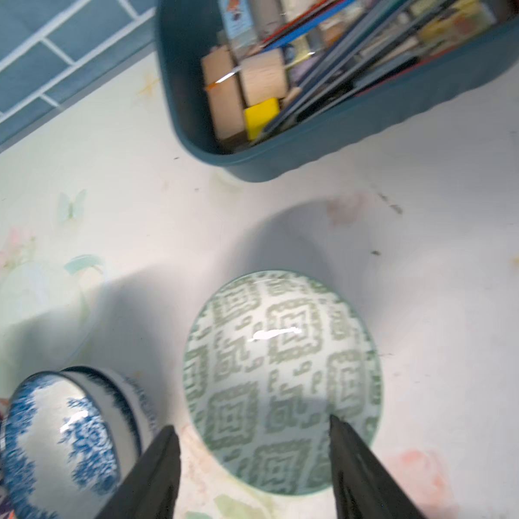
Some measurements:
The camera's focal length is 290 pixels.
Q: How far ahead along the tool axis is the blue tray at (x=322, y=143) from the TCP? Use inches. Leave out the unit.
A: 6.3
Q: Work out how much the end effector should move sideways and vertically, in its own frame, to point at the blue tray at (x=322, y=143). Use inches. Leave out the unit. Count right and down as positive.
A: +2.0, -2.7
